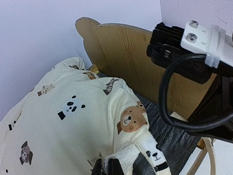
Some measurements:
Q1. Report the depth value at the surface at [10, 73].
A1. The distance from the camera to the surface at [10, 73] comes out to 42.0 cm.

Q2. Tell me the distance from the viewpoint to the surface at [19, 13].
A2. The depth at the surface at [19, 13] is 34.5 cm.

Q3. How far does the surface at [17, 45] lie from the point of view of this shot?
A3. The depth at the surface at [17, 45] is 39.2 cm.

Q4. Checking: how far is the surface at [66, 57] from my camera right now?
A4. In camera coordinates, the surface at [66, 57] has a depth of 52.0 cm.

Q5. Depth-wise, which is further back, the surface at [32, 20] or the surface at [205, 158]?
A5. Measured from the camera, the farther of the surface at [32, 20] and the surface at [205, 158] is the surface at [32, 20].

